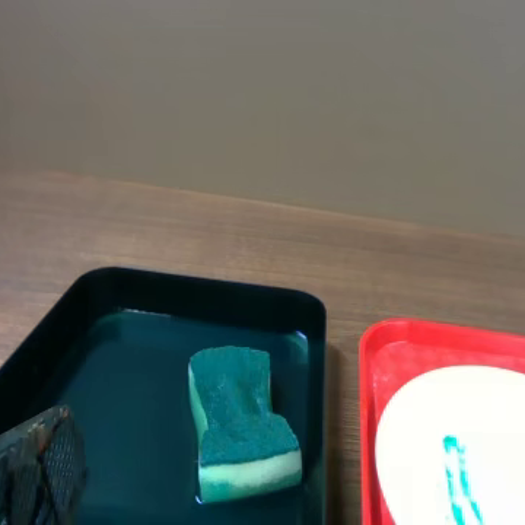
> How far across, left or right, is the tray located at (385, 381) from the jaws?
Right 4.8 cm.
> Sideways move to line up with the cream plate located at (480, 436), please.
Right 10.7 cm.
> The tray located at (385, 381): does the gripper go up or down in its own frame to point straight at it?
Down.
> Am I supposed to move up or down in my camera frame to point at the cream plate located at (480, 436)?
Down.
